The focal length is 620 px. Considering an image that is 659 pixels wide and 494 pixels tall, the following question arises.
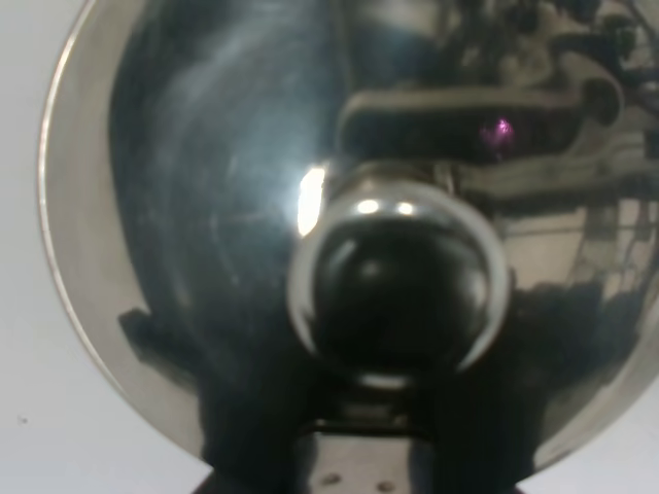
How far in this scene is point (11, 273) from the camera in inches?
10.96
